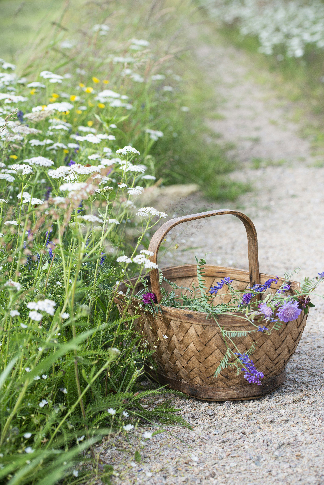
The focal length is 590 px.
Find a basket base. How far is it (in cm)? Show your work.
Location: (227, 392)
Endpoints: (160, 383), (284, 380)
Size in pixels = √((284 − 160)² + (383 − 380)²) = 124 px
Real size ≈ 19.8 cm
Distance = focal length × real size ÷ size in pixels = 590 × 19.8 ÷ 124 = 94.2 cm
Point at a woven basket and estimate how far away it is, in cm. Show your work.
Location: (205, 336)
Endpoints: (157, 230), (252, 398)
Size in pixels = √((252 − 157)² + (398 − 230)²) = 193 px
Real size ≈ 30.5 cm
Distance = focal length × real size ÷ size in pixels = 590 × 30.5 ÷ 193 = 93.2 cm
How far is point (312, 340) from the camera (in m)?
1.158
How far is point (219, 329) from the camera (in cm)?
88.9
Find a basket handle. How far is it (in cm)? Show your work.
Location: (201, 216)
Endpoints: (148, 249), (256, 239)
Size in pixels = √((256 − 148)² + (249 − 239)²) = 108 px
Real size ≈ 16.9 cm
Distance = focal length × real size ÷ size in pixels = 590 × 16.9 ÷ 108 = 92.3 cm
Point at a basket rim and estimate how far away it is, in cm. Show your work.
Location: (201, 315)
Endpoints: (115, 302), (298, 287)
Size in pixels = √((298 − 115)² + (302 − 287)²) = 184 px
Real size ≈ 27.8 cm
Distance = focal length × real size ÷ size in pixels = 590 × 27.8 ÷ 184 = 89.1 cm
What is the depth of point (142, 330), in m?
0.957
